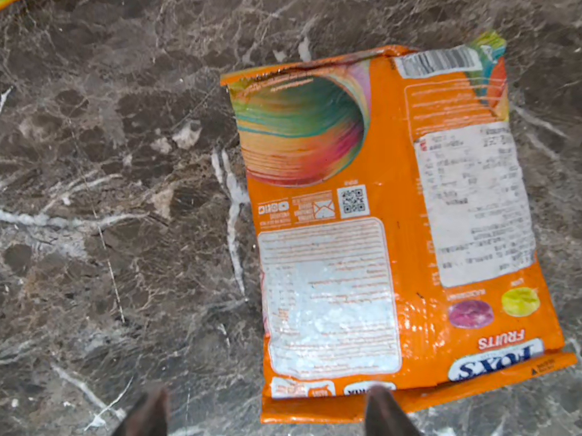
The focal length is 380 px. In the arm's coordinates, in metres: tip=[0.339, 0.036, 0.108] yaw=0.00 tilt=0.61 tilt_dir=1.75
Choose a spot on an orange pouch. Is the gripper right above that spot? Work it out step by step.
Orange pouch: pixel (408, 300)
Spot straight below the gripper: (281, 338)
Offset right in the image ≈ 0.053 m
Offset up in the image ≈ 0.017 m
Image right, in the arm's axes = (cos(yaw), sin(yaw)) = (cos(0.00), sin(0.00)) = (1.000, 0.000)
Image up, in the arm's axes = (-sin(yaw), cos(yaw)) = (0.000, 1.000)
Move = offset right × image right + offset up × image up = 0.053 × (1.000, 0.000) + 0.017 × (0.000, 1.000) = (0.053, 0.017) m
Target = tip + move = (0.339, 0.036) + (0.053, 0.017) = (0.392, 0.053) m
Length of the move = √(0.053² + 0.017²) = 0.056 m
Lined up (within 0.02 m)? 0.056 ≥ 0.02, so no
